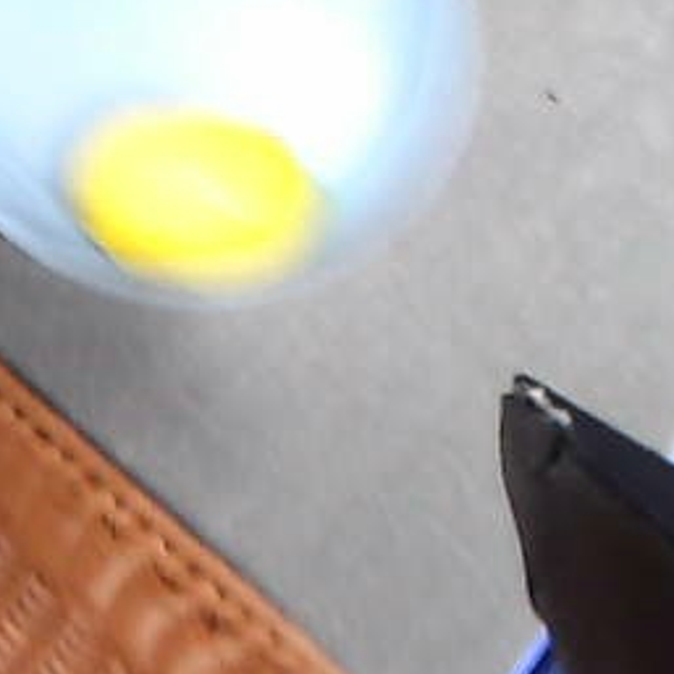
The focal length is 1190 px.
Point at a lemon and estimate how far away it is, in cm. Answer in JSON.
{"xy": [190, 198], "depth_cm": 32.5}
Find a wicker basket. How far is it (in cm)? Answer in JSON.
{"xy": [79, 656], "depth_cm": 41.9}
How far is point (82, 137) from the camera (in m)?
0.345
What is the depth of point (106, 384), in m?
0.467
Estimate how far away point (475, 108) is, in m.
0.532
